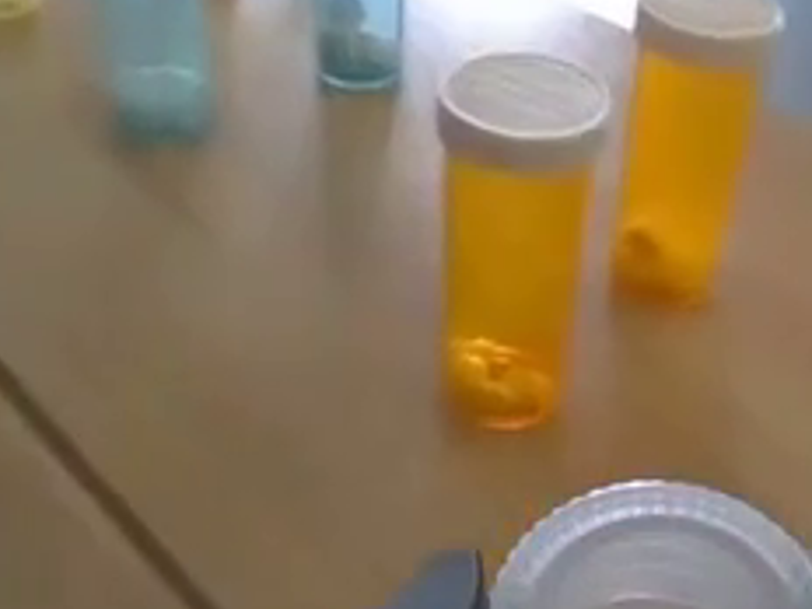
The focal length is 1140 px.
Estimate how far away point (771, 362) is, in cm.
22.5
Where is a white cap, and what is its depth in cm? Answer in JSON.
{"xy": [708, 22], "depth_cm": 19.4}
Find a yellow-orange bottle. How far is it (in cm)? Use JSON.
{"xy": [519, 99], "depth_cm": 16.8}
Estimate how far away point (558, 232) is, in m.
0.178
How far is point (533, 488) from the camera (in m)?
0.196
